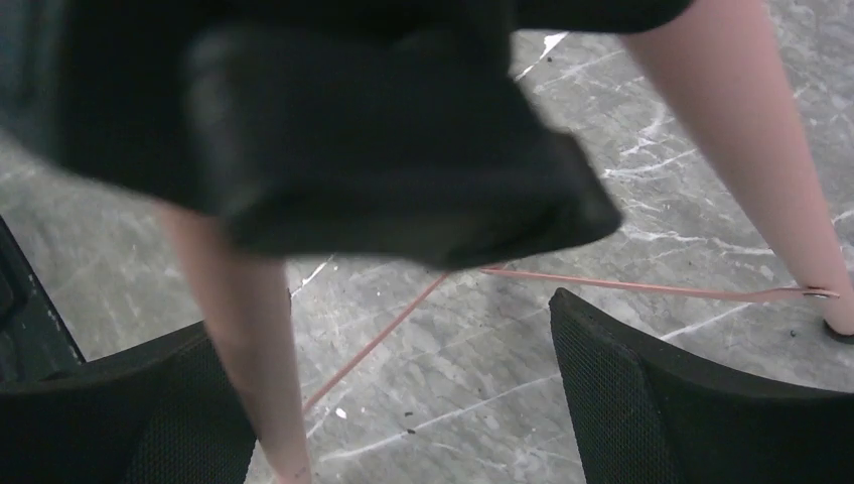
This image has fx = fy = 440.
Does the thin pink brace appear on the right-hand side relative to the gripper? Return a boolean. True
What is the remaining forward travel for the fingers to reach the thin pink brace in cm? 5.8
